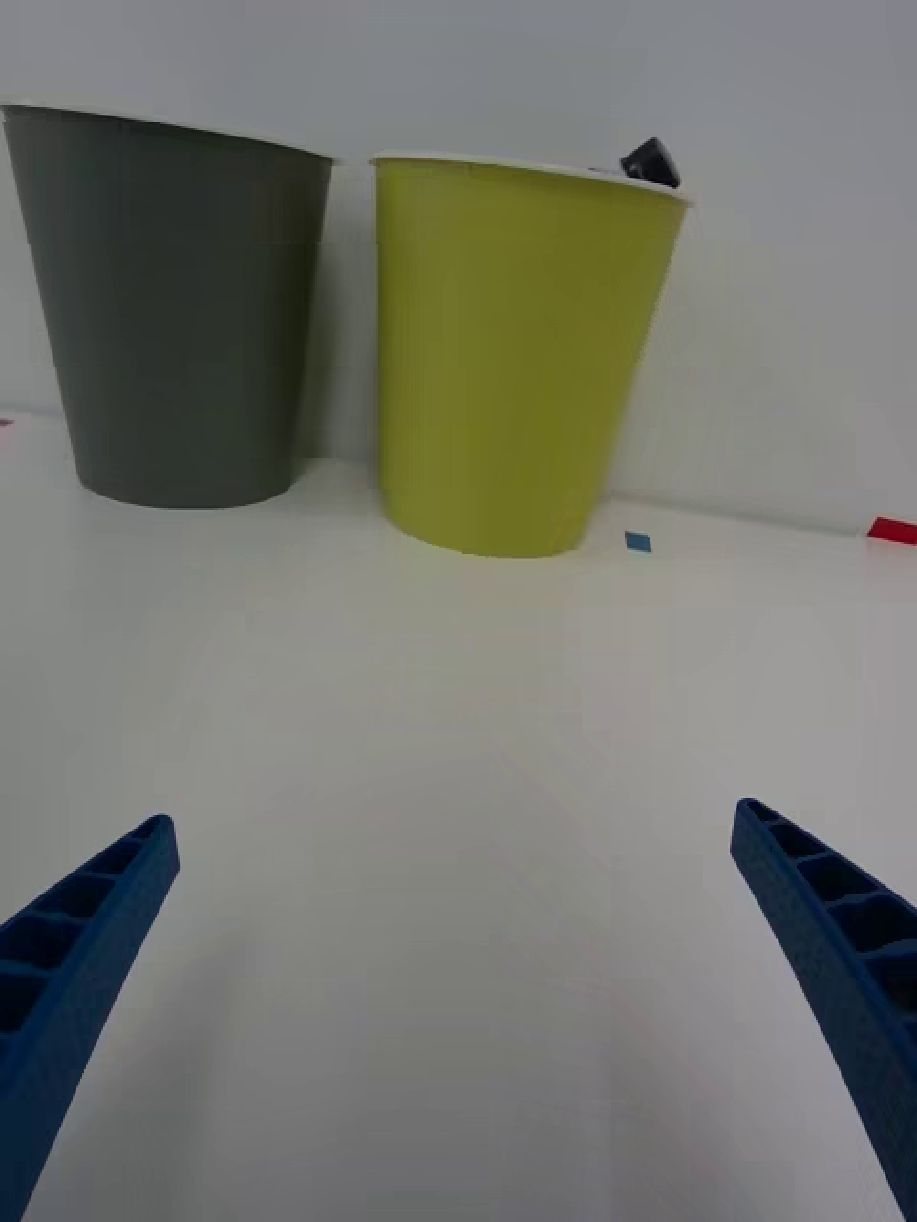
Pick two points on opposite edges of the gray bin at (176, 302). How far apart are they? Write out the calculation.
Actual size ≈ 23.0 cm
Opposite edges: (121, 499), (168, 126)
Size in pixels = √((168 − 121)² + (499 − 126)²) = 376 px
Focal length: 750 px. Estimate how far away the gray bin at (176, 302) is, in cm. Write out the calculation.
Depth = focal length × actual size / size in pixels = 750 × 23.0 / 376 = 45.9 cm
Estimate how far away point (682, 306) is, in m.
0.589
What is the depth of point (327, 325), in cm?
62.0
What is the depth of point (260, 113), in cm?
55.0
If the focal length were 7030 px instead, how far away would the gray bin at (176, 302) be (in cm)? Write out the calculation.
Depth = focal length × actual size / size in pixels = 7030 × 23.0 / 376 = 430.0 cm
